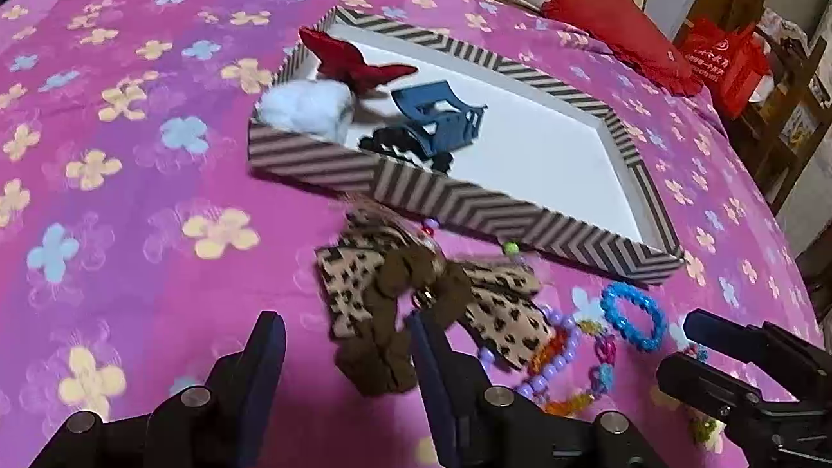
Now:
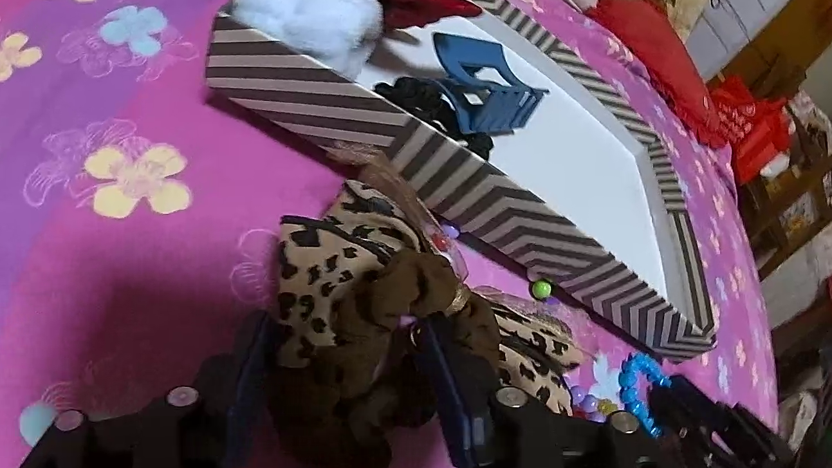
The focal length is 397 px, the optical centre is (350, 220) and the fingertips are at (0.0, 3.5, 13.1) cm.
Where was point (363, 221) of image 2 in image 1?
[365, 232]
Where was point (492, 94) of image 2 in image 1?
[439, 124]
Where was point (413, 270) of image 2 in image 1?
[400, 259]
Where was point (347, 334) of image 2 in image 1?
[373, 308]
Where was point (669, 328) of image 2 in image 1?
[628, 253]
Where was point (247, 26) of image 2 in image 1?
[269, 124]
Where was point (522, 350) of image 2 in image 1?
[493, 290]
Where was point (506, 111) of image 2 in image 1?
[455, 131]
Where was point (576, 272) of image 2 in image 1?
[527, 228]
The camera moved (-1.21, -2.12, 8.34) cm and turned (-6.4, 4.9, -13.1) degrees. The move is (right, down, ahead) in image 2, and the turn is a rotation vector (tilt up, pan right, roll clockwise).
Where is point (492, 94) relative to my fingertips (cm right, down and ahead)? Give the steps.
Match in image 1: (439, 124)
Lens distortion: too large to triangulate
Depth ≈ 18.0 cm
Right of the camera ≈ 7.0 cm
Down from the camera ≈ -6.2 cm
From the fingertips = (right, down, depth) - fingertips = (7.0, -6.2, 18.0) - (0.0, 3.5, 13.1) = (7.0, -9.7, 4.9) cm
If I closed now, would that point be between the fingertips? no
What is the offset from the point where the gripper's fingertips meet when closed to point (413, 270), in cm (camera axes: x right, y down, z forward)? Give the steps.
Match in image 1: (400, 259)
Lens distortion: small
Corrected for the turn = (400, 259) rotated by (6.4, -4.9, 13.1) degrees = (361, 221)
Shift in x = 361 - 413 = -52 px
Pixels from centre = 361 - 350 = 11 px
Depth = (focal length * move right - pixels from centre * move ahead) / shift = (397 * (-1.21) - 11 * 8.34) / (-52) = (-480.37 - 91.74) / (-52) = -572.11 / (-52) = 11.0 cm
Right of the camera = (x - centre x) * depth / focal length = (413 - 350) * 11.0 / 397 = 1.7 cm
Down from the camera = (y - centre y) * depth / focal length = (270 - 220) * 11.0 / 397 = 1.4 cm
From the fingertips = (right, down, depth) - fingertips = (1.7, 1.4, 11.0) - (0.0, 3.5, 13.1) = (1.7, -2.1, -2.1) cm
If I closed now, would that point be between the fingertips? no
